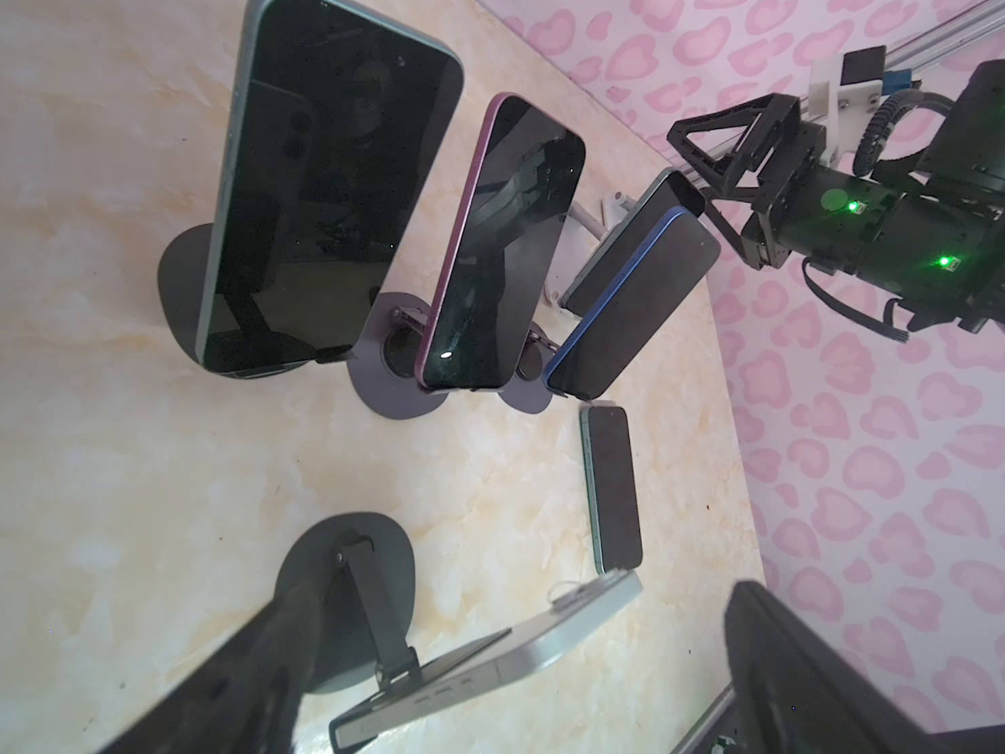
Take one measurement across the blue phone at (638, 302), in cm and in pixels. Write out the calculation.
Actual size ≈ 14.6 cm
Edge pixels: (567, 394), (701, 223)
Size in pixels = √((701 − 567)² + (394 − 223)²) = 217 px
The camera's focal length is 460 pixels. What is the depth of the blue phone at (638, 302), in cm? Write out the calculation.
Distance from the camera = focal length × actual size / size in pixels = 460 × 14.6 / 217 = 30.9 cm
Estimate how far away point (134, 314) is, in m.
0.214
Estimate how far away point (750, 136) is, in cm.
30.5
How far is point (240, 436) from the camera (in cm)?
23.4
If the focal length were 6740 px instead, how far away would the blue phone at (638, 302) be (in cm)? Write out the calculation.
Distance from the camera = focal length × actual size / size in pixels = 6740 × 14.6 / 217 = 453.5 cm
